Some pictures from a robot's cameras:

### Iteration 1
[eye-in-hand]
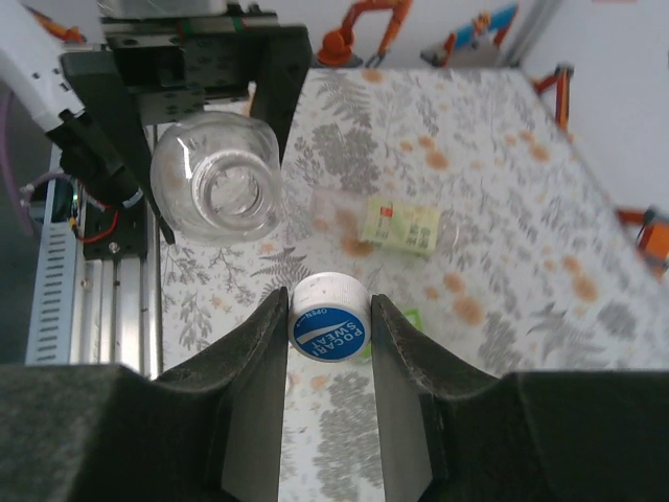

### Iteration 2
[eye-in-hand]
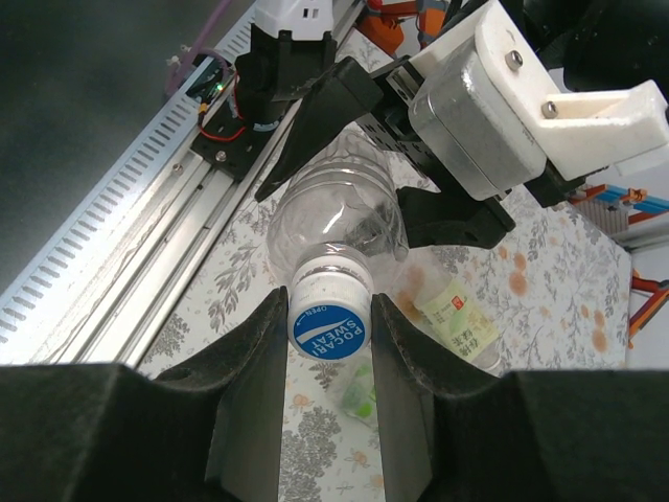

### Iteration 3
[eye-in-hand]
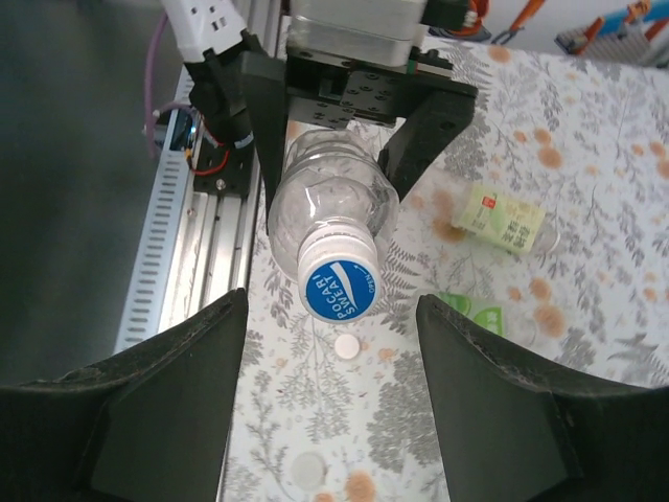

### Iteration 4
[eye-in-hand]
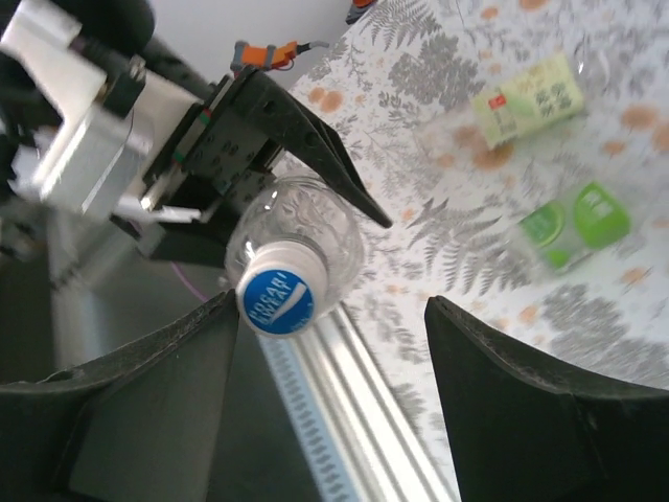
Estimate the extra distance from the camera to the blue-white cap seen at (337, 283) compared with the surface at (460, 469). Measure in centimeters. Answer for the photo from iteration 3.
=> 4.4 cm
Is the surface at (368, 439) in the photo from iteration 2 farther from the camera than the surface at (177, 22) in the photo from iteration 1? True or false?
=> true
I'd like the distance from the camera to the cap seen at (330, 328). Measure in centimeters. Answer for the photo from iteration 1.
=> 13.9 cm
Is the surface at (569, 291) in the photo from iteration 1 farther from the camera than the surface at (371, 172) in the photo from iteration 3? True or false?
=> true
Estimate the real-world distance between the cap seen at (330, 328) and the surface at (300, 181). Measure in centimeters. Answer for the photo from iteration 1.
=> 48.6 cm
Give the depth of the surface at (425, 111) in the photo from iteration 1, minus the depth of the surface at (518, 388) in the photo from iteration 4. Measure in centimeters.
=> 66.1 cm
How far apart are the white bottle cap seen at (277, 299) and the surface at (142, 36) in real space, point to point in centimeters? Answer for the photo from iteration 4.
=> 17.3 cm
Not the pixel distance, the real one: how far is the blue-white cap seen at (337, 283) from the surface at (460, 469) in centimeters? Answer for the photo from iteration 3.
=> 6.7 cm
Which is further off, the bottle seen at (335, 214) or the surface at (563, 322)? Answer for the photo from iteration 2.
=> the surface at (563, 322)
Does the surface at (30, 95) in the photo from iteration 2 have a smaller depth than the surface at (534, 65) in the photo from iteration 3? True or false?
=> true
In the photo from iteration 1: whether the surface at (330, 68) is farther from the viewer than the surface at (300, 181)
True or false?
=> true
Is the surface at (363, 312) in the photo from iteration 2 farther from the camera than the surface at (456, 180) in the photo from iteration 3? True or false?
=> false
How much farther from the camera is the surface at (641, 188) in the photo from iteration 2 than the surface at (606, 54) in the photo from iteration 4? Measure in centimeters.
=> 32.5 cm
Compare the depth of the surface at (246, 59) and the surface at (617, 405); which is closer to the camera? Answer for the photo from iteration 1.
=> the surface at (617, 405)
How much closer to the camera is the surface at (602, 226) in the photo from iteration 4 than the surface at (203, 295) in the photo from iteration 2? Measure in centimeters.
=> 8.7 cm
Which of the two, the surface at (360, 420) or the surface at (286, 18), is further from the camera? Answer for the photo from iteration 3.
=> the surface at (286, 18)
